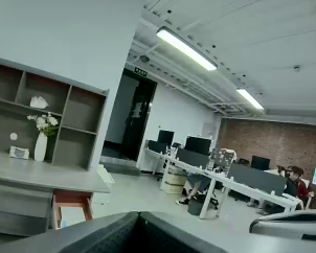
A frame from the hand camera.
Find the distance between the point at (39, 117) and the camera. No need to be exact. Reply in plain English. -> 82 centimeters from the camera.
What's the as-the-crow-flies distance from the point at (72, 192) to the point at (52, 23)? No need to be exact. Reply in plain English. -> Roughly 115 centimeters in a straight line.
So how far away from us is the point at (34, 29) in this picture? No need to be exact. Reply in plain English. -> About 82 centimeters from the camera.
